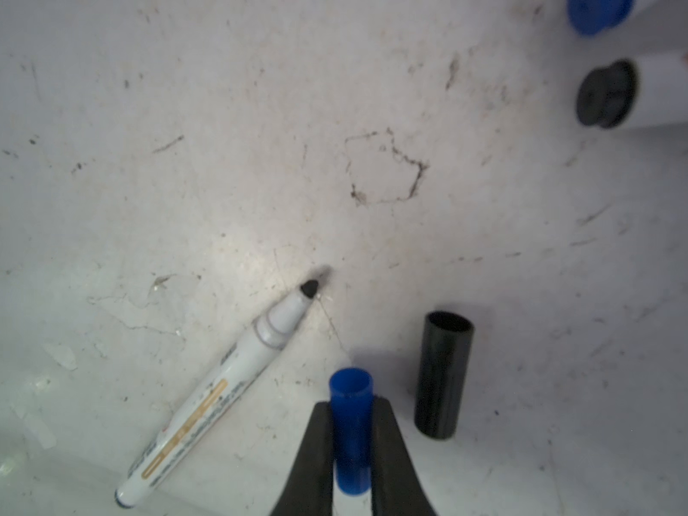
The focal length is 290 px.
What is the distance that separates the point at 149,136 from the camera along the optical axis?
9.8 centimetres

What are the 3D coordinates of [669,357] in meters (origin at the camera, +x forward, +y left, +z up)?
(0.081, -0.092, -0.026)

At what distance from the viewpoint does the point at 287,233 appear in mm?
95

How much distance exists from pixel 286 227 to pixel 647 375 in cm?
11.5

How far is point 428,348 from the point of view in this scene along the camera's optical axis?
84mm

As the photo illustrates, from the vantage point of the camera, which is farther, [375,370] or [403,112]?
[375,370]

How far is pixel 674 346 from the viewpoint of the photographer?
0.080 meters

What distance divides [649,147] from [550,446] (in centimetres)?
8.7

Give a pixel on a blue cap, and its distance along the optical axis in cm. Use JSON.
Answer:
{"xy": [351, 435], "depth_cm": 8.7}

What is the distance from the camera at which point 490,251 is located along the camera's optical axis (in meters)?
0.084

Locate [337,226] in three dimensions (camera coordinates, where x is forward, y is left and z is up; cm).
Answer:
(9.2, 0.2, 1.0)

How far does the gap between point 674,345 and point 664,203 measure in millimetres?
38

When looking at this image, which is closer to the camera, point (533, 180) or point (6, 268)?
point (533, 180)

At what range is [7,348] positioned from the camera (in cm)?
13.4

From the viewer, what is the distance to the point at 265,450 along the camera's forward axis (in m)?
0.118

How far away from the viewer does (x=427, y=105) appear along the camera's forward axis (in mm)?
79

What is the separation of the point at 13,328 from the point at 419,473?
0.180 m

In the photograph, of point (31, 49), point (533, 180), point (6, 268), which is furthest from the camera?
point (6, 268)
